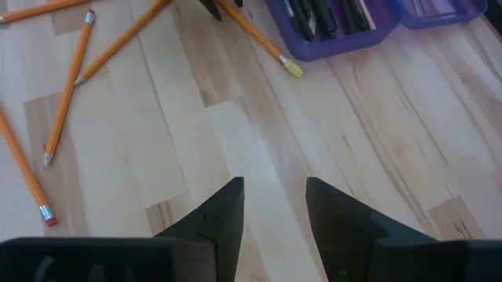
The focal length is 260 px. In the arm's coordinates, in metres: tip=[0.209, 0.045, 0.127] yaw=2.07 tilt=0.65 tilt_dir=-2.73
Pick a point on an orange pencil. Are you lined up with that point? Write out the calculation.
Orange pencil: at (65, 98)
Going straight down, the gripper lands at: (253, 204)
Gap right in the picture ≈ -0.198 m
Gap up in the picture ≈ 0.105 m
Picture right, in the arm's axes = (cos(yaw), sin(yaw)) = (cos(2.07), sin(2.07)) = (-0.479, 0.878)
Picture up, in the arm's axes = (-sin(yaw), cos(yaw)) = (-0.878, -0.479)
Move = gap right × picture right + gap up × picture up = -0.198 × (-0.479, 0.878) + 0.105 × (-0.878, -0.479) = (0.003, -0.224) m
New position = tip + move = (0.209, 0.045) + (0.003, -0.224) = (0.212, -0.179) m
Distance to move = √(0.003² + (-0.224)²) = 0.224 m
Lined up (within 0.02 m)? 0.224 ≥ 0.02, so no
